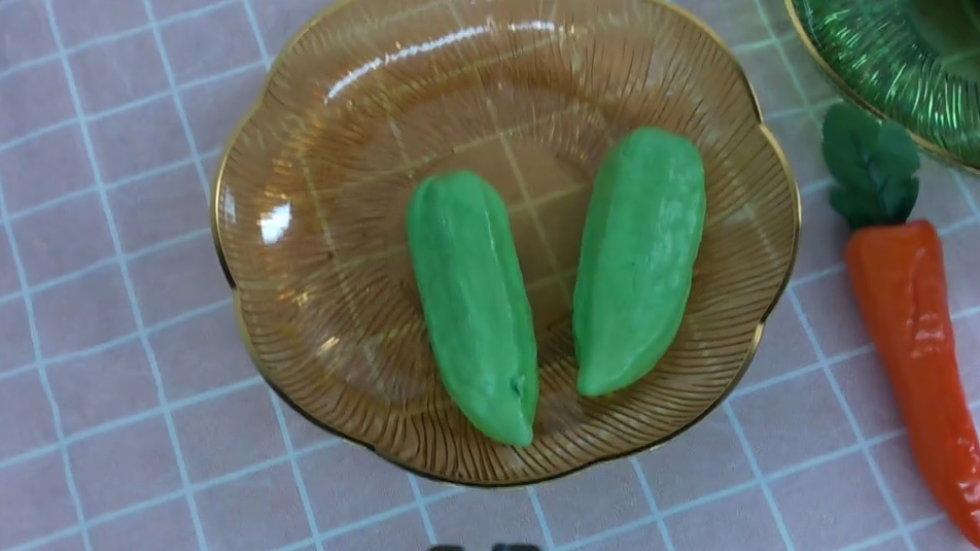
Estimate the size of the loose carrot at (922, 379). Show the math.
True size ≈ 18.0 cm
Opposite edges: (861, 113), (956, 526)
Apparent size = sqrt((956 - 861)^2 + (526 - 113)^2) = 424 px
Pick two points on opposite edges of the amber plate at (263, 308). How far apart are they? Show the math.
True size ≈ 24.5 cm
Opposite edges: (216, 243), (797, 243)
Apparent size = 797 - 216 = 581 px
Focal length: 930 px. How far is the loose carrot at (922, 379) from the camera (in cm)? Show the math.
Depth = focal length * true size / apparent size = 930 * 18.0 / 424 = 39.5 cm
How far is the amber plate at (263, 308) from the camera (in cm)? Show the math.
Depth = focal length * true size / apparent size = 930 * 24.5 / 581 = 39.2 cm
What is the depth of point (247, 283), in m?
0.402
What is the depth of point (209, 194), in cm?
44.3
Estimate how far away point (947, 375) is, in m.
0.379
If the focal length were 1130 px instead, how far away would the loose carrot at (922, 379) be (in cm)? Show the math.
Depth = focal length * true size / apparent size = 1130 * 18.0 / 424 = 48.0 cm
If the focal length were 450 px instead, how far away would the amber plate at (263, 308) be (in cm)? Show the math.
Depth = focal length * true size / apparent size = 450 * 24.5 / 581 = 19.0 cm
